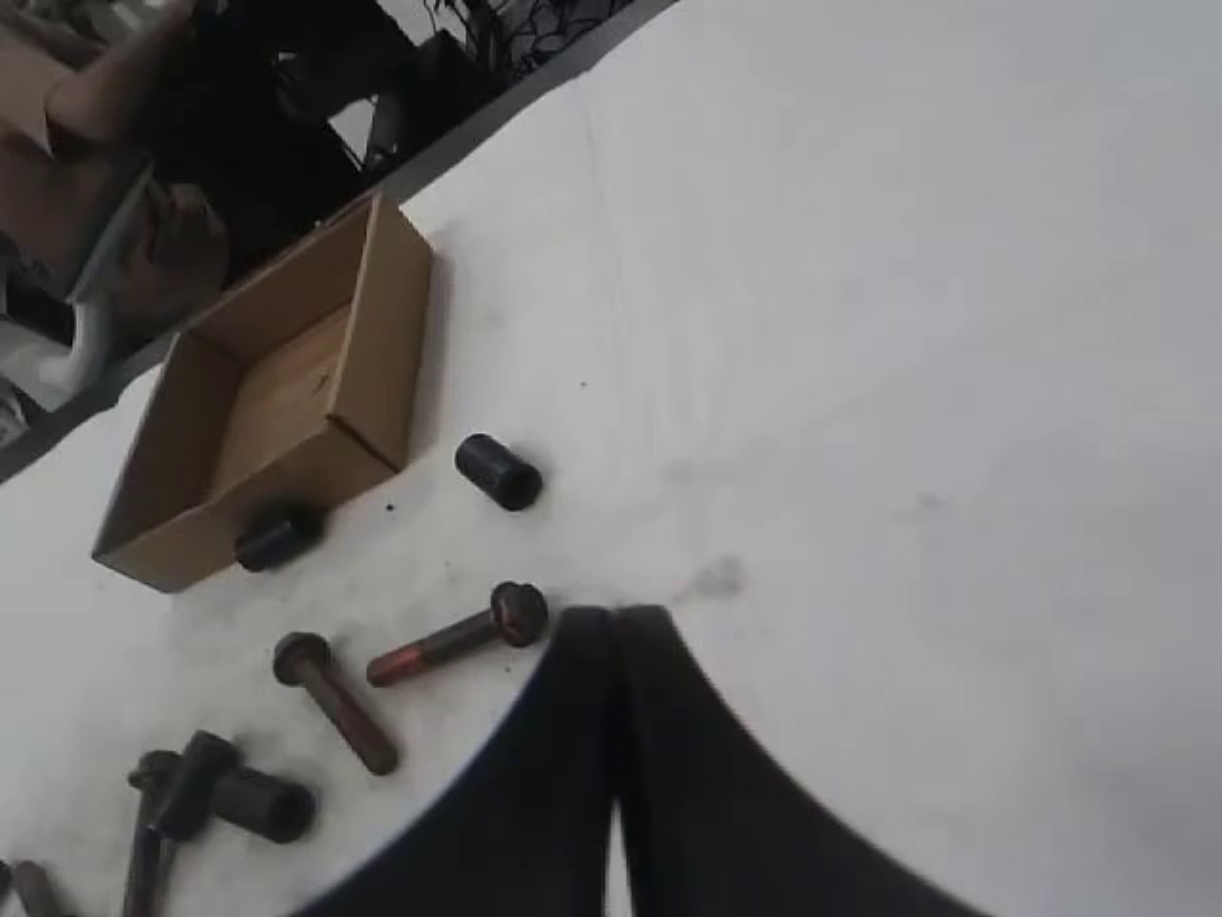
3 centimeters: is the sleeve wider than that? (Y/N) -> N.
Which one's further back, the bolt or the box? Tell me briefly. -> the box
